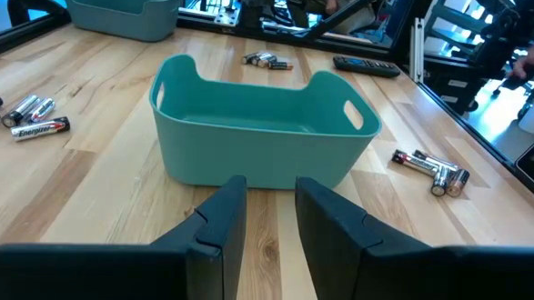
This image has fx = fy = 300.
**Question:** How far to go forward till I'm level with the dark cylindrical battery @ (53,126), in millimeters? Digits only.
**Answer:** 183

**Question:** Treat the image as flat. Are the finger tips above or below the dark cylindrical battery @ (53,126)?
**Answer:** below

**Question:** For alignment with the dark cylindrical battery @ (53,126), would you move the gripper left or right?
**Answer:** left

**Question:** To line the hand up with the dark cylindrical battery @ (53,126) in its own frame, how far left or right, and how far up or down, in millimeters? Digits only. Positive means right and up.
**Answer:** (-204, -31)

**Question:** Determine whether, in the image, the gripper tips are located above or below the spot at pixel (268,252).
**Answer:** above

